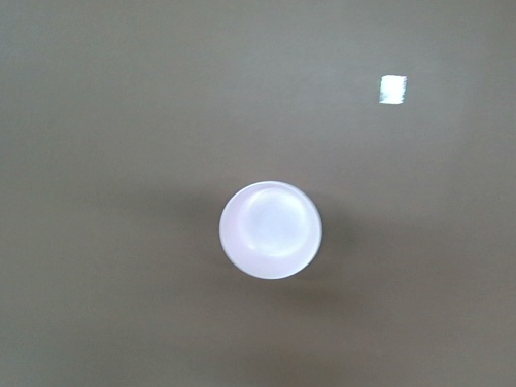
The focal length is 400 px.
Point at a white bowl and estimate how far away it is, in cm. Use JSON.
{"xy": [270, 231], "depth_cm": 52.4}
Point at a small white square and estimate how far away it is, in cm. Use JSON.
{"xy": [393, 85], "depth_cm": 47.1}
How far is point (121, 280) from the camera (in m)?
0.547
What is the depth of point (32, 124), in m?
0.490
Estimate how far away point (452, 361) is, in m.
0.573
